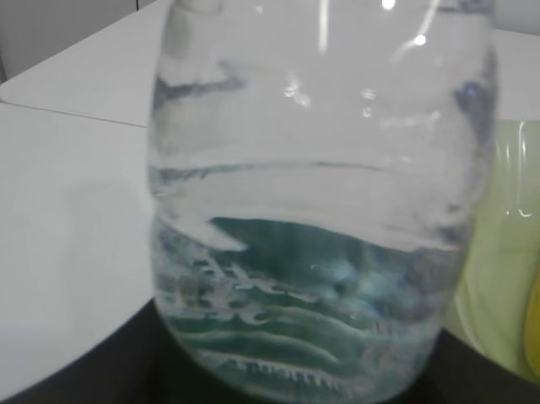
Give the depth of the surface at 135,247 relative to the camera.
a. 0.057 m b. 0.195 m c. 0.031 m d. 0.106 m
b
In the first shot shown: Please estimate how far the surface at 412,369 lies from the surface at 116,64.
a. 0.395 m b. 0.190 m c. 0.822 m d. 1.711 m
a
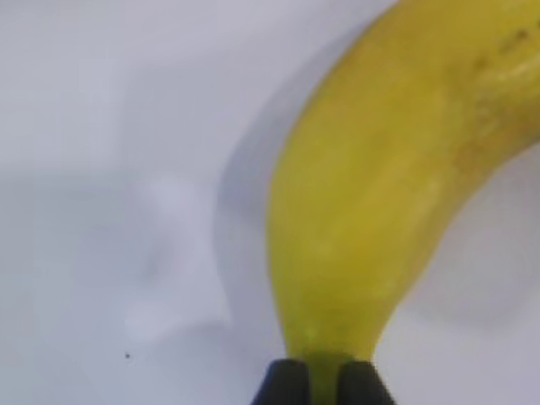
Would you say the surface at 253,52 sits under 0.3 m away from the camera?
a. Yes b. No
a
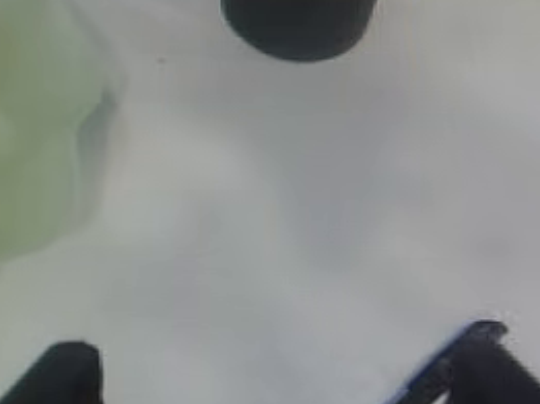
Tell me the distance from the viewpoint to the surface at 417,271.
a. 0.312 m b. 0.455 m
b
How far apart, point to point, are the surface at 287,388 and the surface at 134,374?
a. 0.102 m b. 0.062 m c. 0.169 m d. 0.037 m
b
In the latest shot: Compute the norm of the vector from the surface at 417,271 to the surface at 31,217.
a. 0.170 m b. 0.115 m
a
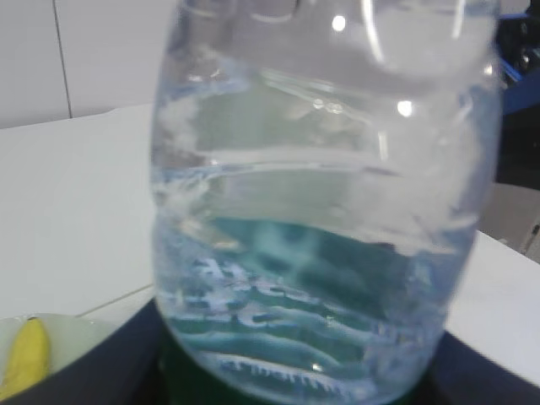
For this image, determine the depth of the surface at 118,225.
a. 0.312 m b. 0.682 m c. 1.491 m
b
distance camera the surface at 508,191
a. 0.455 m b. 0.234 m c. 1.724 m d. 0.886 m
c
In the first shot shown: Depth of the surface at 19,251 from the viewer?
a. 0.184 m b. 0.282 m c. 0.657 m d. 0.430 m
a
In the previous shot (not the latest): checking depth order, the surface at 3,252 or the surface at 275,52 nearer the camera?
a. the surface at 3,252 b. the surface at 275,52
a
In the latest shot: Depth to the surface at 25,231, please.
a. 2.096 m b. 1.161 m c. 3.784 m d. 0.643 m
d
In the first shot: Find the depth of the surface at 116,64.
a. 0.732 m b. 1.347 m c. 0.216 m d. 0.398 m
d
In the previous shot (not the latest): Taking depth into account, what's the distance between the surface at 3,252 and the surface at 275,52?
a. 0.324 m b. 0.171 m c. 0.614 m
b
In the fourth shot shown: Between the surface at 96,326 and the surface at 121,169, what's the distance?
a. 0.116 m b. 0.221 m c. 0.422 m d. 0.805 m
c
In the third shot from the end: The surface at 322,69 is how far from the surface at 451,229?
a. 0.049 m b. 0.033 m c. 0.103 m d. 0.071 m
a
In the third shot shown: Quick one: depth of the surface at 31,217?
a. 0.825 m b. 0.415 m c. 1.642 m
b
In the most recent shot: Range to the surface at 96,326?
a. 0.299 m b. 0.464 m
b
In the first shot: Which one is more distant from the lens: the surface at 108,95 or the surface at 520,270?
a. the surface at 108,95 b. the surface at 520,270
a
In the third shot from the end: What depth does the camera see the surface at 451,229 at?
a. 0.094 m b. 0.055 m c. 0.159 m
c
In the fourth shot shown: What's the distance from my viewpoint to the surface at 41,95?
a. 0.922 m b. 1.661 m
a
